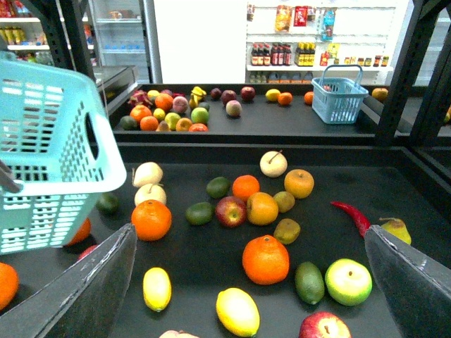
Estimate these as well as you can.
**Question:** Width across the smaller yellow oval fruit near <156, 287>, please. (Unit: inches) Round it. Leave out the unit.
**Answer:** 2

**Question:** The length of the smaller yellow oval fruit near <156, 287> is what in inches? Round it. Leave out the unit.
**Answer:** 3

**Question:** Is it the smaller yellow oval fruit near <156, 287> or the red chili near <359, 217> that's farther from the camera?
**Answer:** red chili

